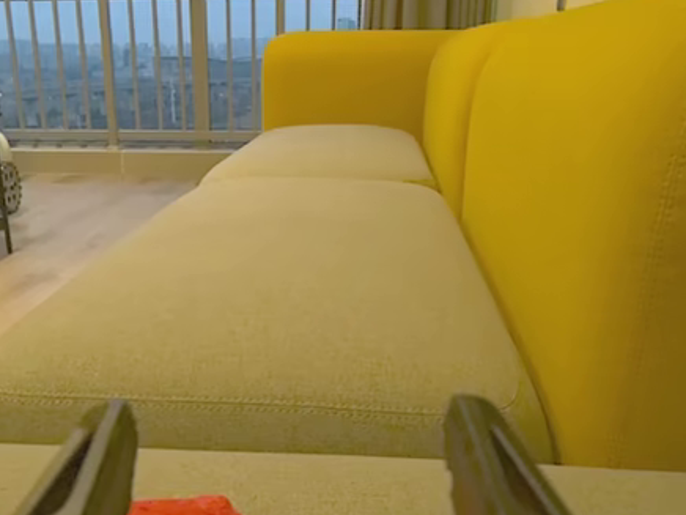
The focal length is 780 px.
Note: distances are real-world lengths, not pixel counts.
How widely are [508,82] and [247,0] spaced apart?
307.4 cm

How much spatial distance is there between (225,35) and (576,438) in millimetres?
3735

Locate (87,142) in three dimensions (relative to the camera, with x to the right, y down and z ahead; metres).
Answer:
(-1.392, -0.622, 4.237)

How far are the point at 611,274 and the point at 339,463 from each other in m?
0.283

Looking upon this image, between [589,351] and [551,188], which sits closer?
[589,351]

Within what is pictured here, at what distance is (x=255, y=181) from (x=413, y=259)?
0.633 metres

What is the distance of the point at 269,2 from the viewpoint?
13.236 ft

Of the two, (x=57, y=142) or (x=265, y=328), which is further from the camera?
(x=57, y=142)

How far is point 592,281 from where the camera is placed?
65.6 cm

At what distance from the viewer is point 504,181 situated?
1.112m

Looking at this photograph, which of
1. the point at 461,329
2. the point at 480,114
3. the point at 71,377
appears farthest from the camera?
the point at 480,114

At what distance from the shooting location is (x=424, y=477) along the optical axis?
46.1 centimetres

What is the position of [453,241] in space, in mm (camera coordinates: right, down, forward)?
(164, -21, 1197)

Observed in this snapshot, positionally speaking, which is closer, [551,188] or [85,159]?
[551,188]

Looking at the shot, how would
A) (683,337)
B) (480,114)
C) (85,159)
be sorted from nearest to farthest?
(683,337) < (480,114) < (85,159)

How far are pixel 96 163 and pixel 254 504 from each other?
393.5 cm

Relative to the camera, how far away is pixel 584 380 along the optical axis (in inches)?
26.04

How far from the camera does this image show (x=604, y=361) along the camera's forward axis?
0.636 m

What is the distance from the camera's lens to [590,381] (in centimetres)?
65.2

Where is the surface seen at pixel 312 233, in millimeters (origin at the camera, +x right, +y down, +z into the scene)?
(-47, -33, 1165)

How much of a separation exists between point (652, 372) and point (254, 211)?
2.650 ft

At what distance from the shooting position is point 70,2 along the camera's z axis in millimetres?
4074

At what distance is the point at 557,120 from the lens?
856 millimetres
